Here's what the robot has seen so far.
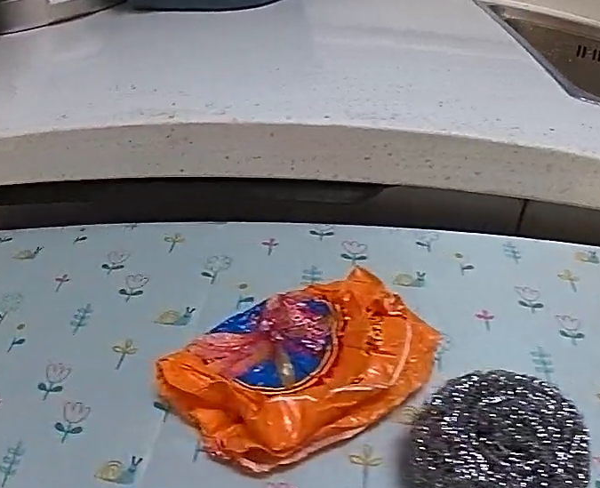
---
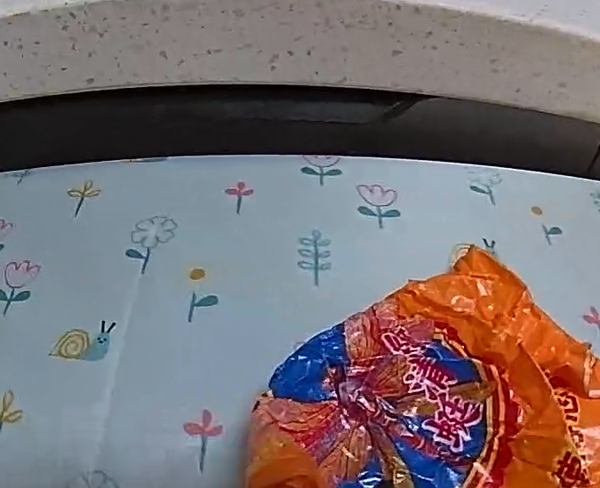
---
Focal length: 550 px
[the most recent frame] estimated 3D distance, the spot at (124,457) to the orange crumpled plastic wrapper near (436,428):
0.08 m
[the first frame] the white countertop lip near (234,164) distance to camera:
0.35 m
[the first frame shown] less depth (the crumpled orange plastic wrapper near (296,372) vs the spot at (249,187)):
the crumpled orange plastic wrapper near (296,372)
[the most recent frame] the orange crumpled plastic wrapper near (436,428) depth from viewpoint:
0.11 m
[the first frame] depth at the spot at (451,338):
0.28 m
